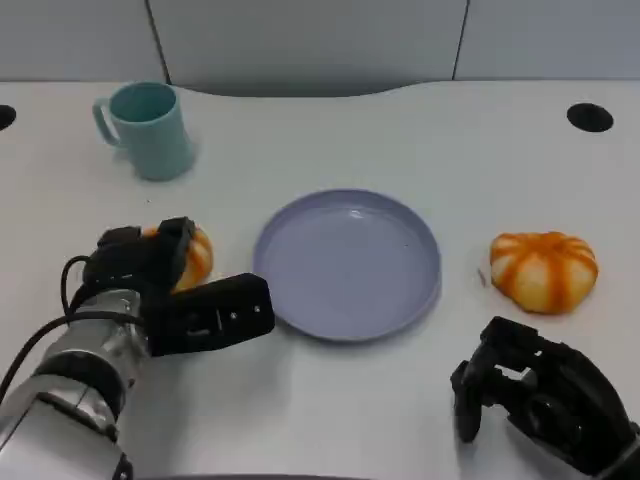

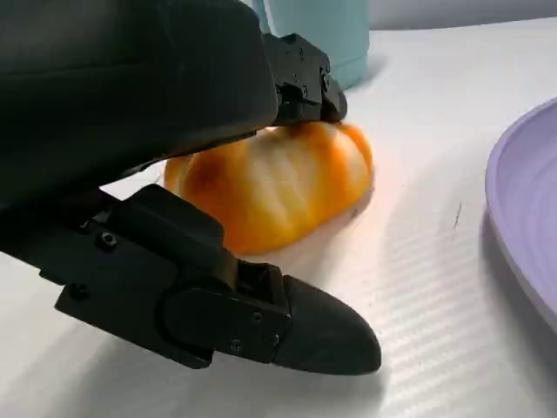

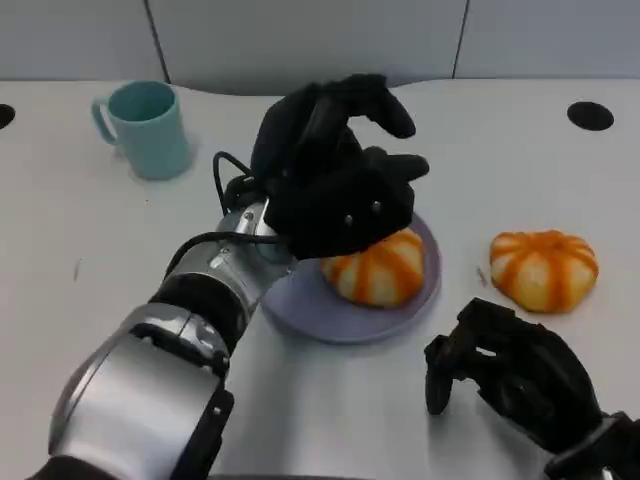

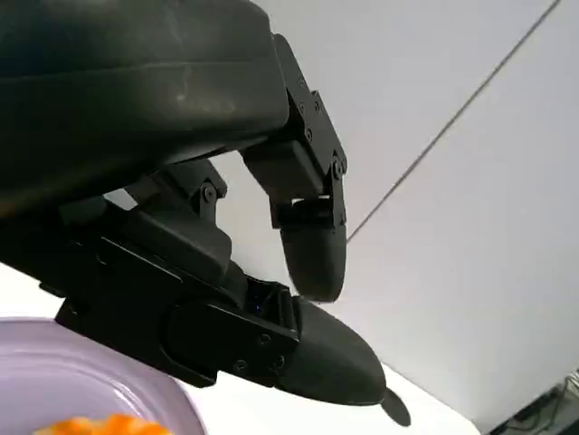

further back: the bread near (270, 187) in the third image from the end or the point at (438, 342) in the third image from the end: the bread near (270, 187) in the third image from the end
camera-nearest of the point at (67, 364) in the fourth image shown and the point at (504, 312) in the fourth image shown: the point at (67, 364) in the fourth image shown
